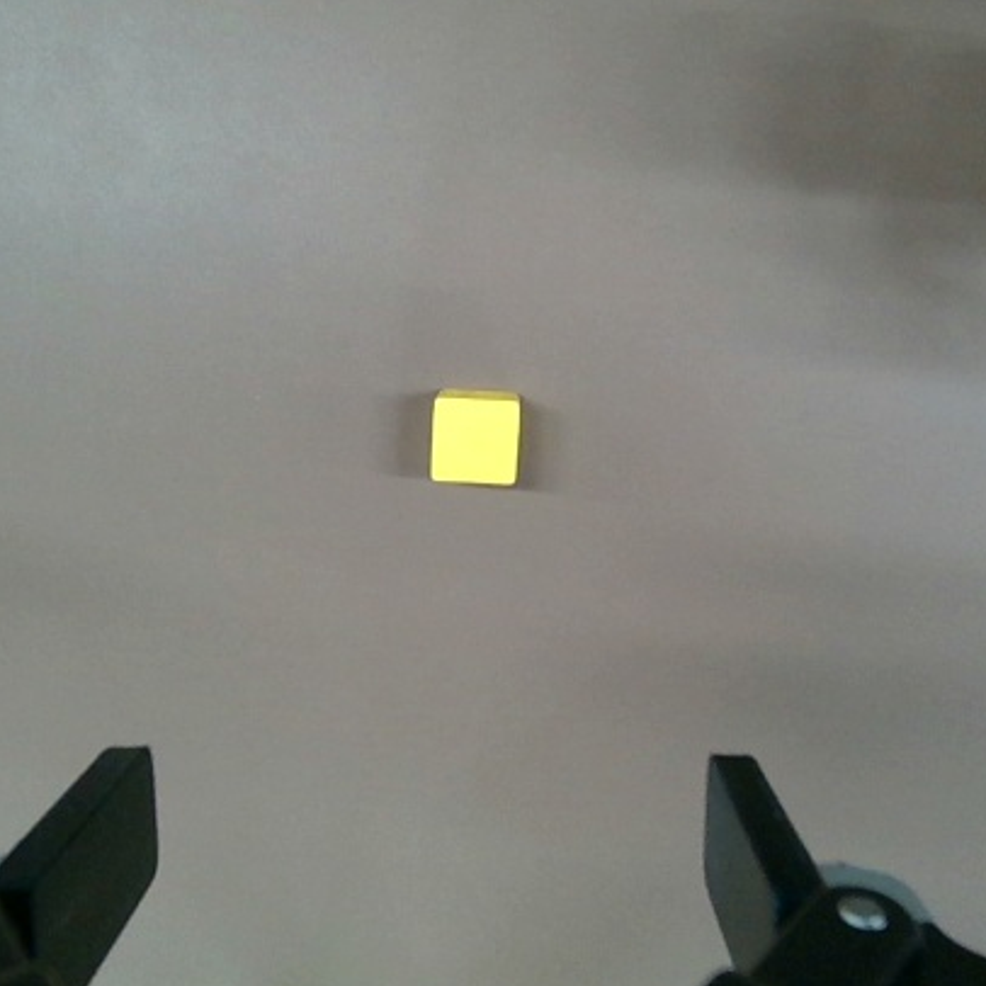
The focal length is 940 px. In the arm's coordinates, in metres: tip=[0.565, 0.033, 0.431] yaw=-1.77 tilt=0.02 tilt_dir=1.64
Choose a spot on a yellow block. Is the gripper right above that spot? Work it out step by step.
Yellow block: at (477, 426)
Going straight down, the gripper lands at: (487, 458)
Offset right in the picture ≈ -0.006 m
Offset up in the picture ≈ 0.019 m
Picture right, in the arm's axes = (cos(yaw), sin(yaw)) = (cos(-1.77), sin(-1.77)) = (-0.198, -0.980)
Picture up, in the arm's axes = (-sin(yaw), cos(yaw)) = (0.980, -0.198)
Move = offset right × picture right + offset up × picture up = -0.006 × (-0.198, -0.980) + 0.019 × (0.980, -0.198) = (0.020, 0.002) m
Goal = tip + move = (0.565, 0.033) + (0.020, 0.002) = (0.585, 0.035) m
Length of the move = √(0.020² + 0.002²) = 0.02010 m
Lined up (within 0.02 m)? 0.02010 ≥ 0.02, so no
